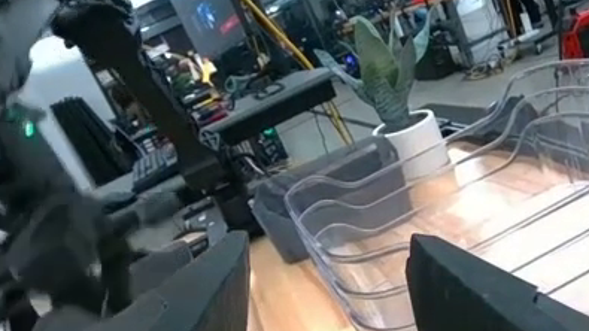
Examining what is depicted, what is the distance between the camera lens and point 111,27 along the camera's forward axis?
57.8 centimetres

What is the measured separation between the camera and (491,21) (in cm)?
392.8

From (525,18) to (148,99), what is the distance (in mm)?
3944

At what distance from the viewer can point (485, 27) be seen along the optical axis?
3949 mm

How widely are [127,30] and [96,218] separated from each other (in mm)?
288

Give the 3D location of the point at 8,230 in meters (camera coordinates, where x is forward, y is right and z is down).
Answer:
(0.359, -0.215, 0.049)

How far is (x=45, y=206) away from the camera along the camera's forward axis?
366 millimetres

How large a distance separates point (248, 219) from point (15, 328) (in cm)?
37.0

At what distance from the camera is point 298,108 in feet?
3.475

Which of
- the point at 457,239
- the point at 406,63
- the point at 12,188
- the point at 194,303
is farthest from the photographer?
the point at 406,63

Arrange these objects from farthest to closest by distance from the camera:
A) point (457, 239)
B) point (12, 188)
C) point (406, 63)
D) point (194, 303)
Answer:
point (406, 63) → point (457, 239) → point (12, 188) → point (194, 303)

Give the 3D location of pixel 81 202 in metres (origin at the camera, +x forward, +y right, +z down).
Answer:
(0.389, -0.173, 0.030)

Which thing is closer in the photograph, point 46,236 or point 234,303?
point 234,303

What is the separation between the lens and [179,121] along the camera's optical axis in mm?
666

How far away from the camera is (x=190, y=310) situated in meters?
0.067

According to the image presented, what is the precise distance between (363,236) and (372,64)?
0.254m

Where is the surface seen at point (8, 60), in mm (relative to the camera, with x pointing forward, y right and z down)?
(378, -227, -83)

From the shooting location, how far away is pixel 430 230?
0.554 m

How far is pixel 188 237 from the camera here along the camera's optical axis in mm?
770

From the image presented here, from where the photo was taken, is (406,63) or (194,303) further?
(406,63)

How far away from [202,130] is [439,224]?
1.162 feet

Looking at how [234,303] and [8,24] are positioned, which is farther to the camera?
[8,24]

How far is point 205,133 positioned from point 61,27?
0.233m
